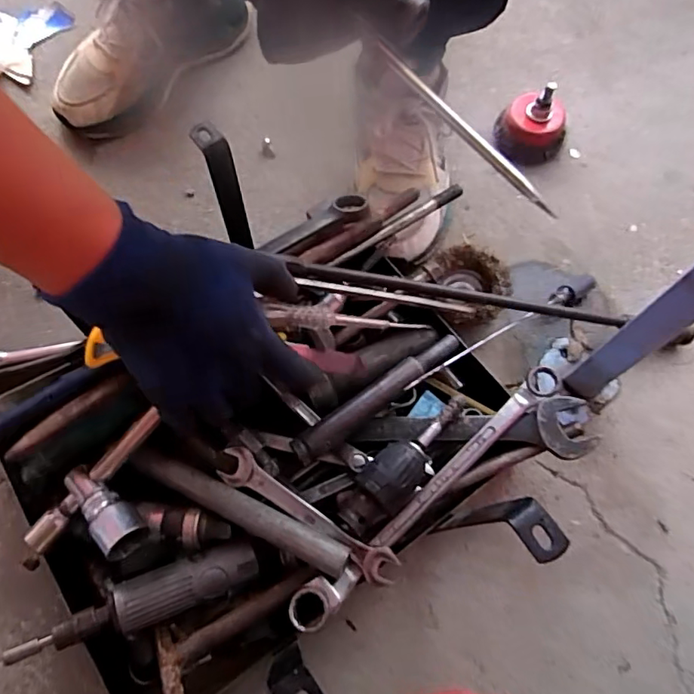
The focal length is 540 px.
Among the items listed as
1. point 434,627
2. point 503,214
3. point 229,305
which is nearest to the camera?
point 229,305

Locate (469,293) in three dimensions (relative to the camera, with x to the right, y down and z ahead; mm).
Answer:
(98, -43, 438)

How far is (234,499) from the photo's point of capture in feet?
1.212

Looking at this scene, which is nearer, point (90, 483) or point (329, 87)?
point (90, 483)

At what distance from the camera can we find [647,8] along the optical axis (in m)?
0.654

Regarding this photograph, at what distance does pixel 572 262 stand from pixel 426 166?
0.168 meters

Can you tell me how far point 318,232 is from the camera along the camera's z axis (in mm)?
427

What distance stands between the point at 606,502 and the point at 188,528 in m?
0.316

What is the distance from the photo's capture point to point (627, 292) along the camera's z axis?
0.509 meters

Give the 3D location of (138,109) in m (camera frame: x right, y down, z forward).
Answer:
(-0.225, -0.256, 0.566)

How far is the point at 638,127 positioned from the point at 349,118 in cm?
31.5

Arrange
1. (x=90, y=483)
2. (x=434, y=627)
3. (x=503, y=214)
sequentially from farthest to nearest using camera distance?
(x=503, y=214) → (x=434, y=627) → (x=90, y=483)

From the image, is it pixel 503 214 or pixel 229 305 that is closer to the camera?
pixel 229 305

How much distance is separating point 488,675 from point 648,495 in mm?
183

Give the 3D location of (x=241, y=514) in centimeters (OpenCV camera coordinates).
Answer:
(-7.2, 11.4, 36.4)

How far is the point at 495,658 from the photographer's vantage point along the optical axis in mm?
383

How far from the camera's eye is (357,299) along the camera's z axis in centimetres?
43.9

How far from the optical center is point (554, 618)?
39.5 cm

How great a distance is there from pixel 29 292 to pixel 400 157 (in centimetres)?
37.8

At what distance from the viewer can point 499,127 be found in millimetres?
572

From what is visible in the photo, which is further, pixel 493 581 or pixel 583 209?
pixel 583 209

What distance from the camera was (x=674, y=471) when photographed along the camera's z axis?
17.28 inches

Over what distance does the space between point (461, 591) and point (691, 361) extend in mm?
282
